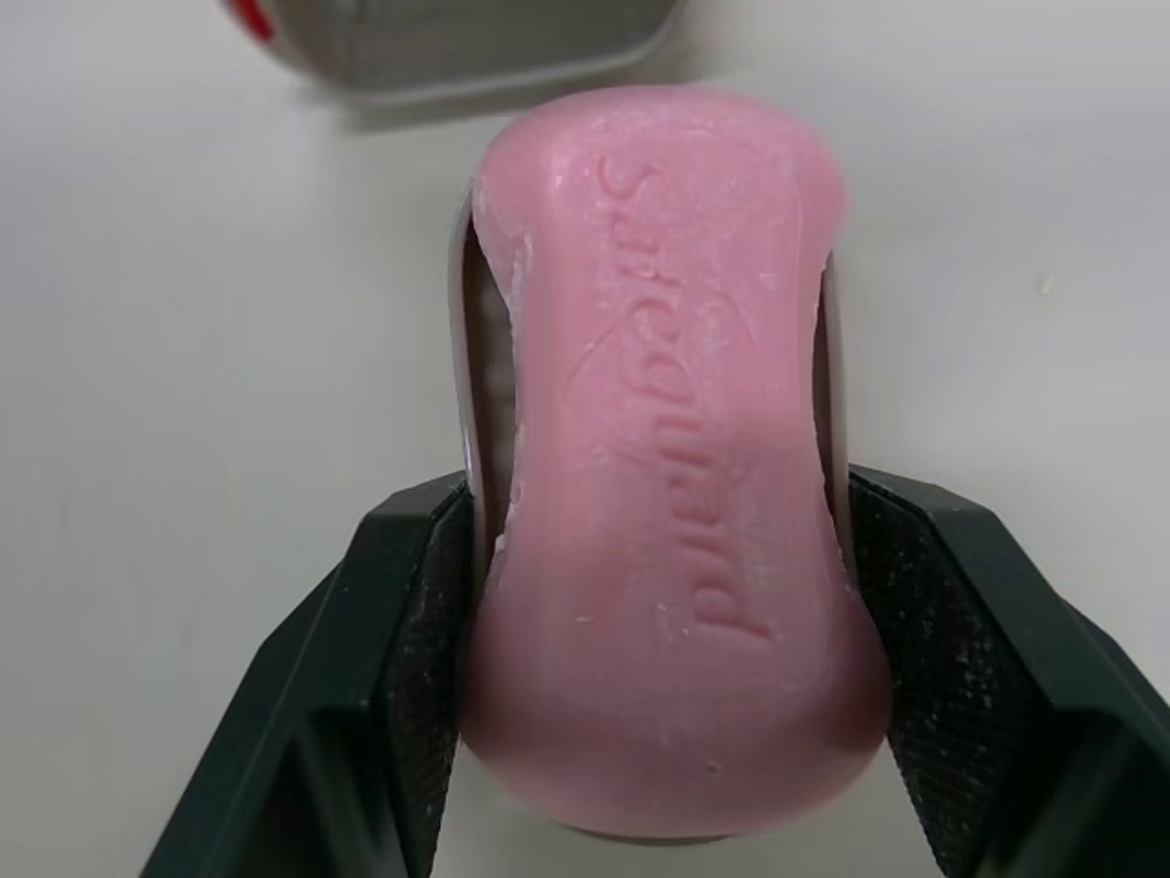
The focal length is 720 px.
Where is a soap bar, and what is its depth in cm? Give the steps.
Pixel: (668, 456)
Edge pixels: (676, 88), (676, 836)
Span in the image = 836 - 88 = 748 px
Actual span ≈ 8.5 cm
Distance = focal length · actual span / span in the image = 720 · 8.5 / 748 = 8.2 cm
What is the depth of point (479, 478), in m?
0.090
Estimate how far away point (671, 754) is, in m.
0.069
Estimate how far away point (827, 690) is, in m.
0.071
